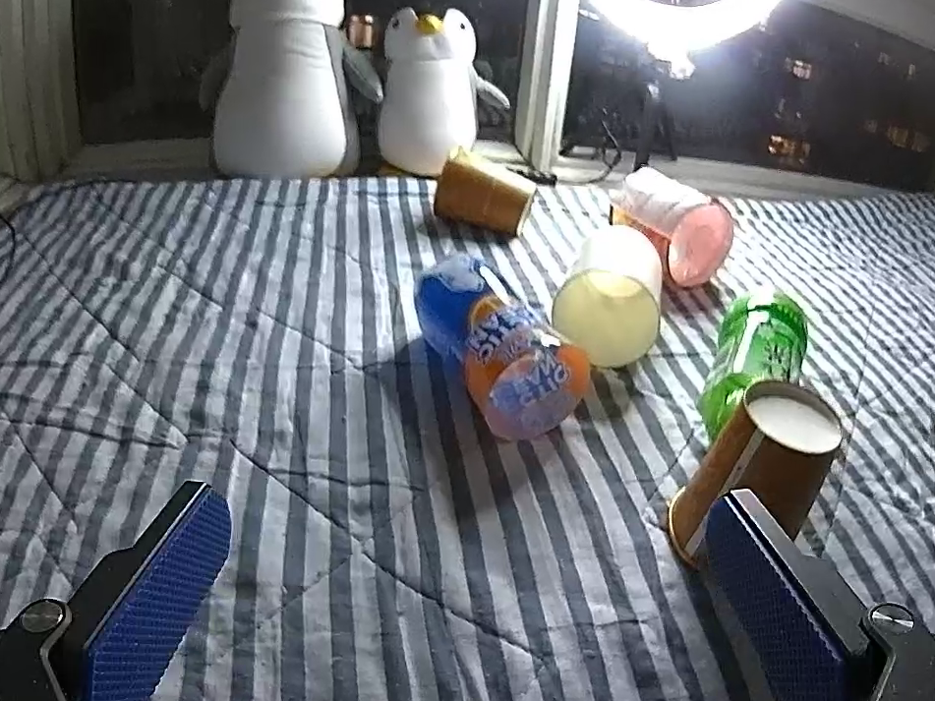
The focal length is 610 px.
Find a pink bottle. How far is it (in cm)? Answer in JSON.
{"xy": [687, 225], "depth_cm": 49.5}
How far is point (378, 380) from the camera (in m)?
0.384
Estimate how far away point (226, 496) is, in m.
0.287
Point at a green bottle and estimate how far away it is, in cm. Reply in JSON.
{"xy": [763, 336], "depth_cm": 36.1}
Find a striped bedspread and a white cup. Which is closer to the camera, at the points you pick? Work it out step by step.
Striped bedspread: at (452, 656), depth ≈ 22.7 cm
White cup: at (611, 296), depth ≈ 39.5 cm
Depths: 22.7 < 39.5
Answer: striped bedspread
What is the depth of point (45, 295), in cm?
42.8
